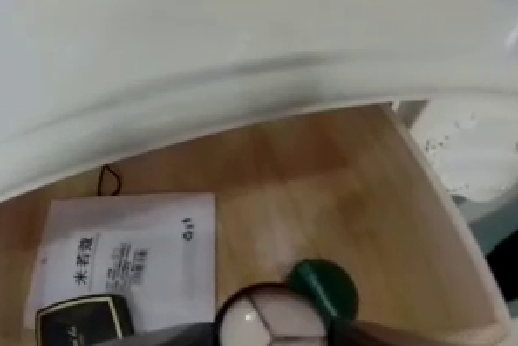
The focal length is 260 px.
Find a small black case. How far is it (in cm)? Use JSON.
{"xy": [81, 322], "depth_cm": 14.7}
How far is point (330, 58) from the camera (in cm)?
10.1
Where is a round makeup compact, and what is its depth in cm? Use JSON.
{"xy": [272, 338], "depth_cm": 9.6}
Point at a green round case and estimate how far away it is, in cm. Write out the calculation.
Pixel: (332, 285)
Edge pixels: (298, 261), (357, 313)
Size in pixels = √((357 − 298)² + (313 − 261)²) = 79 px
Real size ≈ 5.6 cm
Depth = focal length × real size ÷ size in pixels = 260 × 5.6 ÷ 79 = 18.4 cm
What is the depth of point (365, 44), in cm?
11.0
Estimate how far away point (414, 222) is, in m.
0.161
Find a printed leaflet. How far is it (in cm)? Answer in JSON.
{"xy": [136, 238], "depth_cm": 19.8}
